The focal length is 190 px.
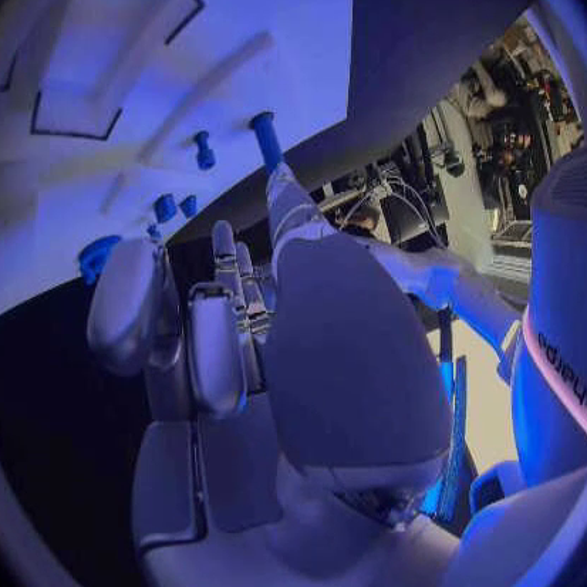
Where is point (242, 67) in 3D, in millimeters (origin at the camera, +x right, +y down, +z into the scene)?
(-31, -104, 78)

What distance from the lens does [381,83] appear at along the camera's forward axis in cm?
14.5

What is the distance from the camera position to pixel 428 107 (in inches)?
9.06

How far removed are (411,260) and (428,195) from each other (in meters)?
0.250

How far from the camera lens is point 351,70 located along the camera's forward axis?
0.116 meters

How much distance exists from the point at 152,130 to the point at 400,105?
0.320 meters

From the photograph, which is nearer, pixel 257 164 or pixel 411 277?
pixel 257 164

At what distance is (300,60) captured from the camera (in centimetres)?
9.0

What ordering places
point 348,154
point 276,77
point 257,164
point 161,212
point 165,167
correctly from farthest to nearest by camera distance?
point 348,154 > point 257,164 > point 161,212 > point 165,167 > point 276,77

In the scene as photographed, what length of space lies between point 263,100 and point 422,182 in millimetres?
604

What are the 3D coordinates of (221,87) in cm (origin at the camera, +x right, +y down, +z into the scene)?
(-4.4, -9.8, 8.4)

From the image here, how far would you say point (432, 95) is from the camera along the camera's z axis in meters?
0.191

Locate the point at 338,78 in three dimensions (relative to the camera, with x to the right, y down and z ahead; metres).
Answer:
(0.040, -0.149, 0.122)

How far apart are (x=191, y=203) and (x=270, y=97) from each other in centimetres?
13.7

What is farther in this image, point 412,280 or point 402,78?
point 412,280

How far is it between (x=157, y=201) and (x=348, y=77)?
0.211 meters

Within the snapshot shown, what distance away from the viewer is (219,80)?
3.08 inches

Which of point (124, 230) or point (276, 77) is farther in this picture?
point (124, 230)

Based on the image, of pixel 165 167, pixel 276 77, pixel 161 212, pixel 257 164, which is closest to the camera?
pixel 276 77

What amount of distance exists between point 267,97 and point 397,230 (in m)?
1.501

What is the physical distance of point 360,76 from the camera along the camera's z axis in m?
0.127

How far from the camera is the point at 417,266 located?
42.9cm

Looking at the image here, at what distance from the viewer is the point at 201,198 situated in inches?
9.04
